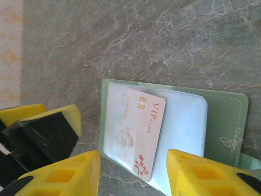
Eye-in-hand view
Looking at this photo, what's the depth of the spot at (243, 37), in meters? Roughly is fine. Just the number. 0.11
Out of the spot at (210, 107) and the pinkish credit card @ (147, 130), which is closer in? spot at (210, 107)
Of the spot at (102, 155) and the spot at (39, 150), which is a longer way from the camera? spot at (102, 155)
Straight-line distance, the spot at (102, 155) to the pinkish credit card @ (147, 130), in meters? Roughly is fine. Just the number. 0.10
